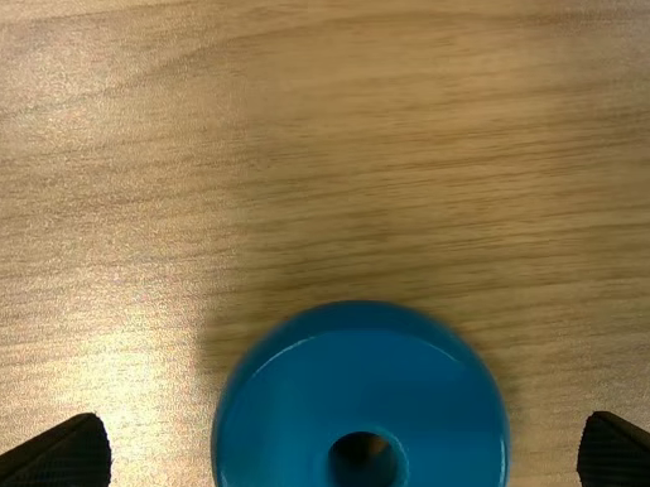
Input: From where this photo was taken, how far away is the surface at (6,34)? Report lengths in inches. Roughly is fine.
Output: 5
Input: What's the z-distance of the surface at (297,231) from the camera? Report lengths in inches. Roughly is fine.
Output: 5
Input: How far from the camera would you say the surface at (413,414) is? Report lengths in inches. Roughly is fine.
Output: 4
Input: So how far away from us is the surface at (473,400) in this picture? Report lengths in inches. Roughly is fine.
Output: 4
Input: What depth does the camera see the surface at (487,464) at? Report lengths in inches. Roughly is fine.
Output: 4
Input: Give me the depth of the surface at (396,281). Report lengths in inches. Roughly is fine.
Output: 5
